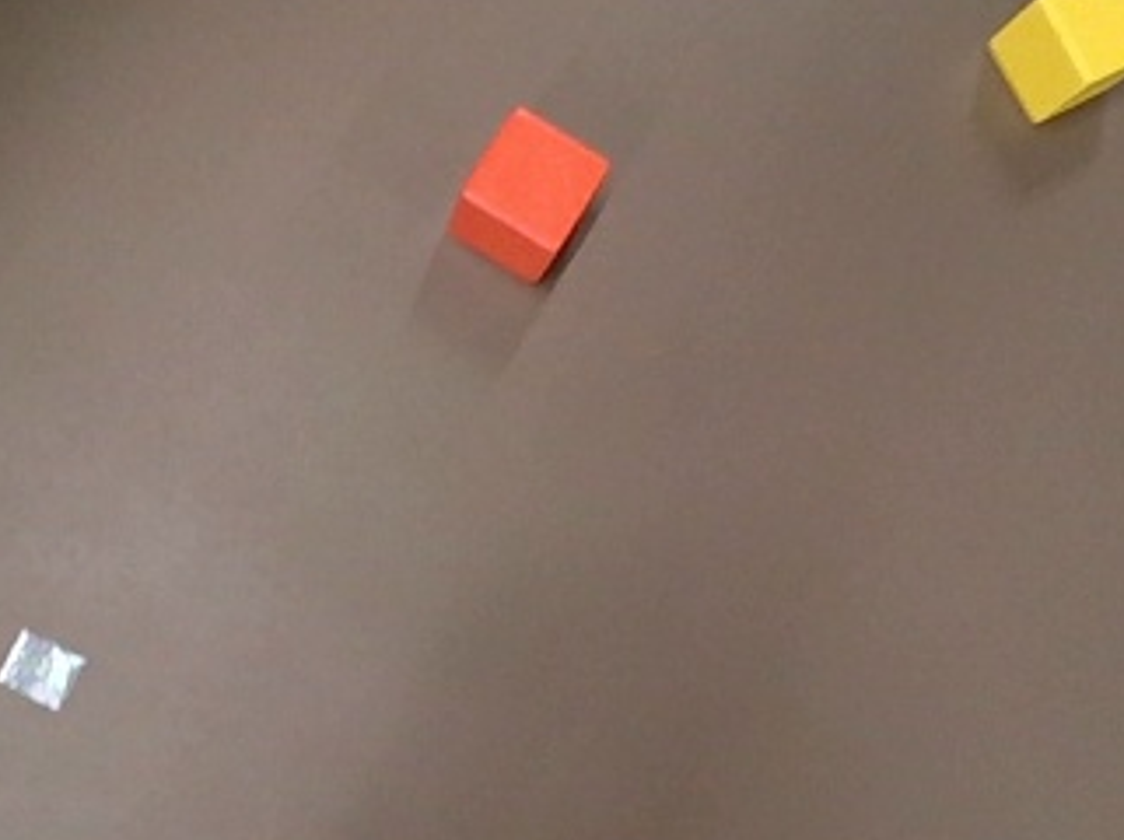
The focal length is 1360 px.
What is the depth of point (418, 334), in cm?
61.4
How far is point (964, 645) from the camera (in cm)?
62.1
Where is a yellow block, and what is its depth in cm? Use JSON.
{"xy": [1083, 36], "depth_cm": 62.5}
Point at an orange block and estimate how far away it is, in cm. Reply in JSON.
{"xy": [530, 194], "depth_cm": 58.6}
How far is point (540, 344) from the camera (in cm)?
62.0
